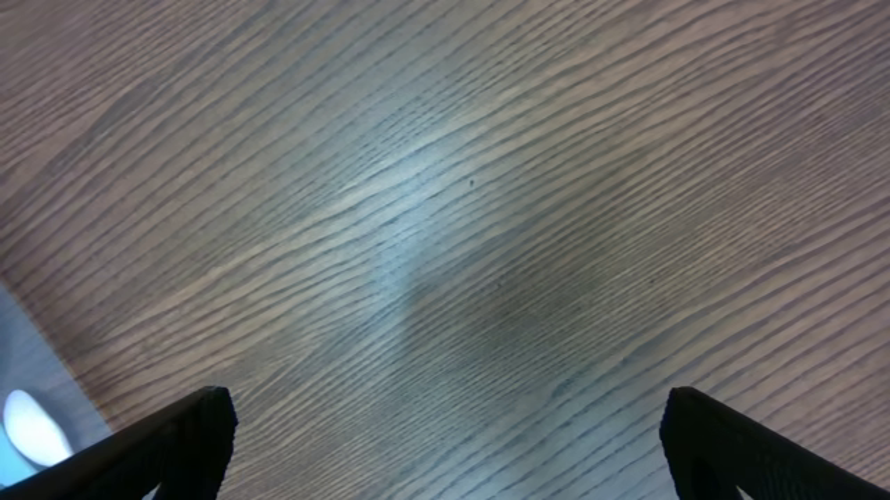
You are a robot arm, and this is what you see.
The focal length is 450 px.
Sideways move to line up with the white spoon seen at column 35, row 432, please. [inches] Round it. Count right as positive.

-10

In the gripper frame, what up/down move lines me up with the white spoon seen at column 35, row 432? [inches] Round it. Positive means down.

6

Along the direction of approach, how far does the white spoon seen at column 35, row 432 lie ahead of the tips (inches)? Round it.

5

